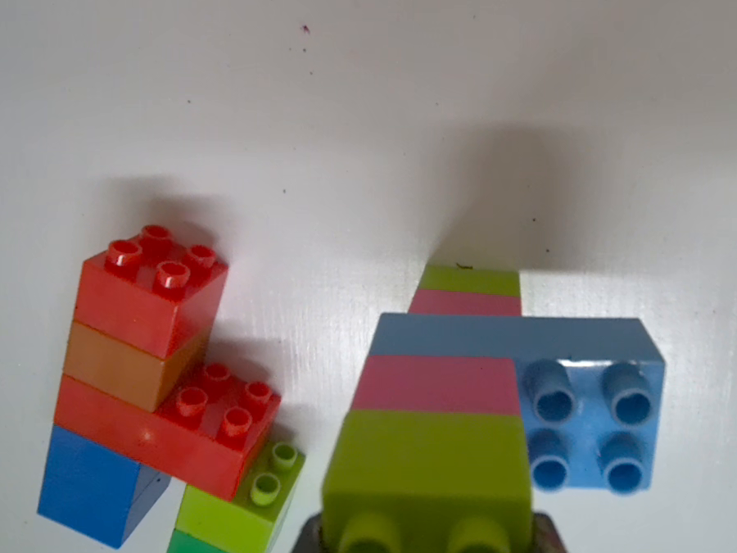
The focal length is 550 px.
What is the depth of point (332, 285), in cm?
18.8
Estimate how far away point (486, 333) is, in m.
0.124
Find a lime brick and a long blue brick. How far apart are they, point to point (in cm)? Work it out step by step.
Lime brick: at (427, 519), depth ≈ 7.8 cm
Long blue brick: at (100, 494), depth ≈ 18.7 cm
Difference in the image plane ≈ 11.9 cm
Depth difference = 18.7 - 7.8 = 10.9 cm
Total distance = √(difference in the image plane² + depth difference²) = √(11.9² + 10.9²) = 16.1 cm
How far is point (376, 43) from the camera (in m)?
0.166
